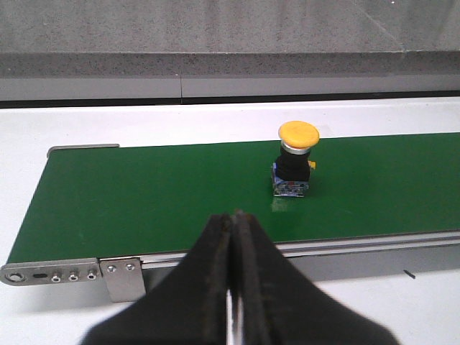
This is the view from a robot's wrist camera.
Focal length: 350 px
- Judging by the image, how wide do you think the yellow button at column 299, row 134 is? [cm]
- About 3.5 cm.
